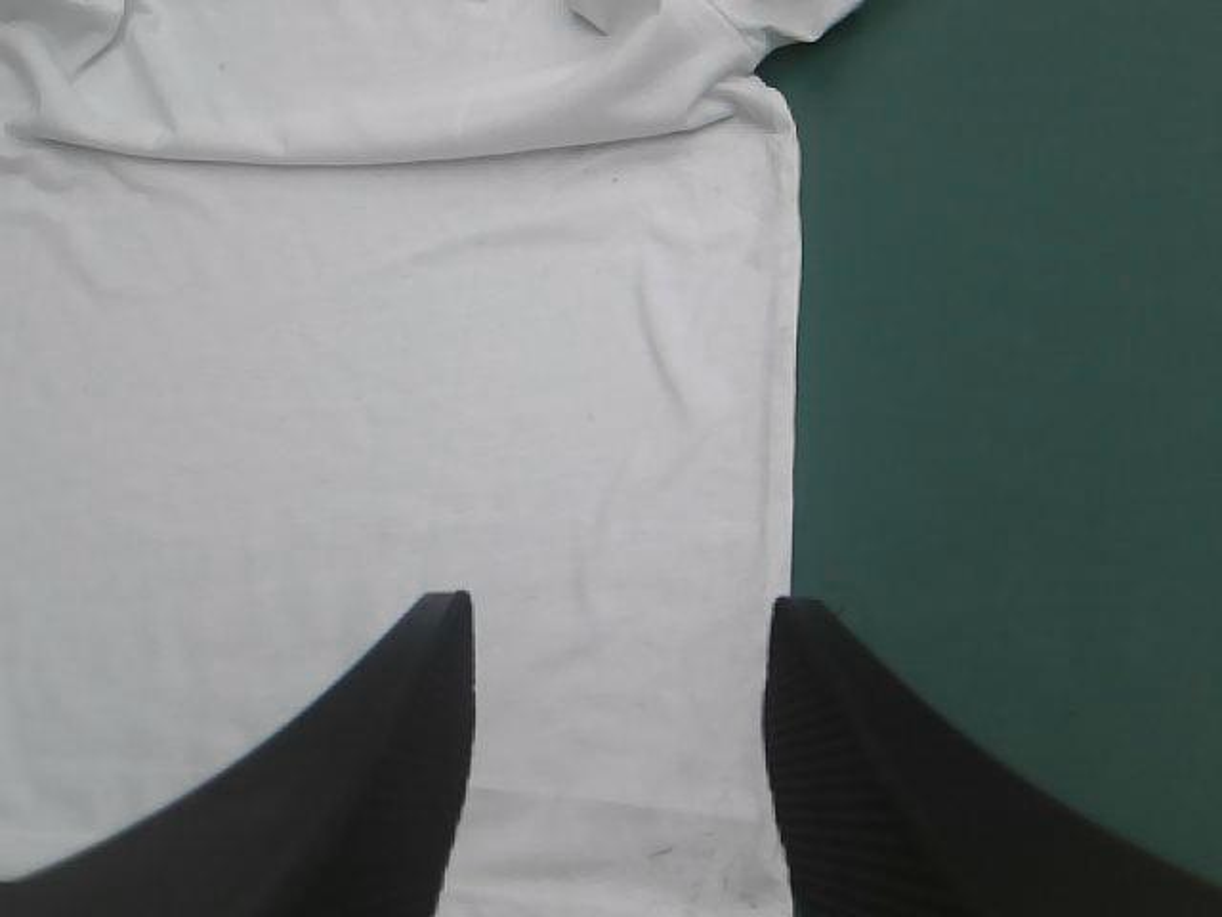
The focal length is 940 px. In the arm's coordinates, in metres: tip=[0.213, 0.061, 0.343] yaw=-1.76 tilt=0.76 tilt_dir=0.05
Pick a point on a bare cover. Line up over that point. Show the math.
Bare cover: pixel (1012, 383)
Where the gripper would land: (756, 742)
Offset right in the picture: about 0.109 m
Offset up in the picture: about 0.141 m
Picture right, in the arm's axes = (cos(yaw), sin(yaw)) = (cos(-1.76), sin(-1.76)) = (-0.188, -0.982)
Picture up, in the arm's axes = (-sin(yaw), cos(yaw)) = (0.982, -0.188)
Move = offset right * picture right + offset up * picture up = 0.109 * (-0.188, -0.982) + 0.141 * (0.982, -0.188) = (0.118, -0.134) m
New position = tip + move = (0.213, 0.061) + (0.118, -0.134) = (0.331, -0.073) m
Length of the move = sqrt(0.118^2 + (-0.134)^2) = 0.179 m
Already lined up (within 0.02 m)? 0.179 >= 0.02, so no
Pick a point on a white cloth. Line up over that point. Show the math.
White cloth: pixel (384, 383)
Where the gripper would land: (756, 742)
Offset right in the picture: about -0.167 m
Offset up in the picture: about 0.158 m
Picture right, in the arm's axes = (cos(yaw), sin(yaw)) = (cos(-1.76), sin(-1.76)) = (-0.188, -0.982)
Picture up, in the arm's axes = (-sin(yaw), cos(yaw)) = (0.982, -0.188)
Move = offset right * picture right + offset up * picture up = -0.167 * (-0.188, -0.982) + 0.158 * (0.982, -0.188) = (0.187, 0.134) m
New position = tip + move = (0.213, 0.061) + (0.187, 0.134) = (0.400, 0.195) m
Length of the move = sqrt(0.187^2 + 0.134^2) = 0.230 m
Already lined up (within 0.02 m)? 0.230 >= 0.02, so no
